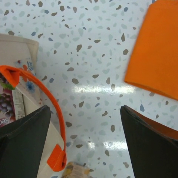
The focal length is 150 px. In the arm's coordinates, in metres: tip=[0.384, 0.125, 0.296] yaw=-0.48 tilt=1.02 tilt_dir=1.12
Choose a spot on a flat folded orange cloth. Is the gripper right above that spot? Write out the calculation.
Flat folded orange cloth: at (166, 52)
Where the gripper would land: (90, 111)
Error right in the picture ≈ 0.216 m
Error up in the picture ≈ 0.163 m
Picture right, in the arm's axes = (cos(yaw), sin(yaw)) = (cos(-0.48), sin(-0.48)) = (0.887, -0.462)
Picture up, in the arm's axes = (-sin(yaw), cos(yaw)) = (0.462, 0.887)
Move = error right × picture right + error up × picture up = 0.216 × (0.887, -0.462) + 0.163 × (0.462, 0.887) = (0.267, 0.045) m
Goal = tip + move = (0.384, 0.125) + (0.267, 0.045) = (0.651, 0.170) m
Length of the move = √(0.267² + 0.045²) = 0.271 m
Lined up (within 0.02 m)? 0.271 ≥ 0.02, so no
